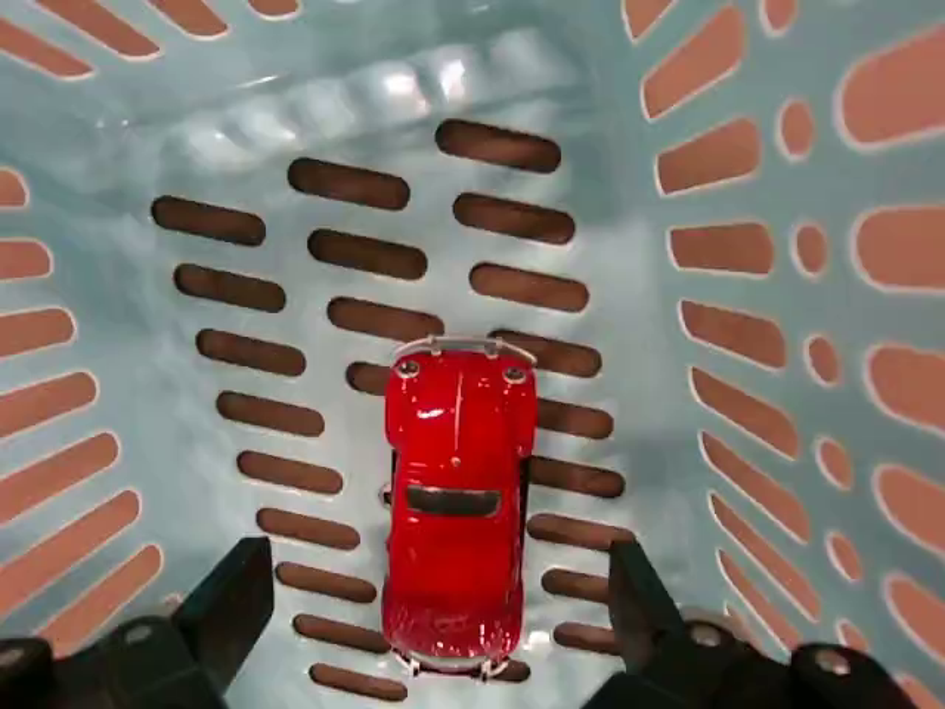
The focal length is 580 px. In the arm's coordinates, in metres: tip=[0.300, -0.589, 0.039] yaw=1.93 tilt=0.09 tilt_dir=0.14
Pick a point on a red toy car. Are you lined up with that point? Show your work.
Red toy car: pixel (459, 504)
Going straight down, the gripper lands at: (444, 548)
Gap right in the image ≈ 0.005 m
Gap up in the image ≈ 0.013 m
Image right, in the arm's axes = (cos(yaw), sin(yaw)) = (cos(1.93), sin(1.93)) = (-0.352, 0.936)
Image up, in the arm's axes = (-sin(yaw), cos(yaw)) = (-0.936, -0.352)
Move = gap right × image right + gap up × image up = 0.005 × (-0.352, 0.936) + 0.013 × (-0.936, -0.352) = (-0.014, 0.000) m
Target = tip + move = (0.300, -0.589) + (-0.014, 0.000) = (0.286, -0.589) m
Length of the move = √((-0.014)² + 0.000²) = 0.014 m
Lined up (within 0.02 m)? 0.014 < 0.02, so yes
